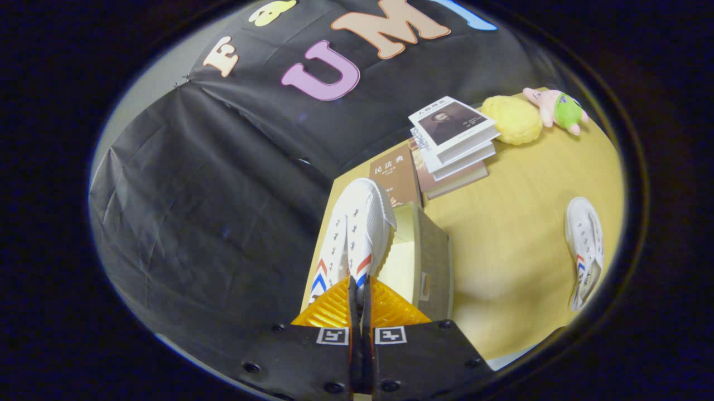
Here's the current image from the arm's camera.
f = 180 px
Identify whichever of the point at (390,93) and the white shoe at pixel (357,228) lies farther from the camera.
The point at (390,93)
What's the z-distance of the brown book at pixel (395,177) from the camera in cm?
51.9 centimeters
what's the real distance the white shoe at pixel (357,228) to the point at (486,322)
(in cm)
30.5 centimeters
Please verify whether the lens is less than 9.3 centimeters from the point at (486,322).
No
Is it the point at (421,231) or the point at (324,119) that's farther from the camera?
The point at (324,119)
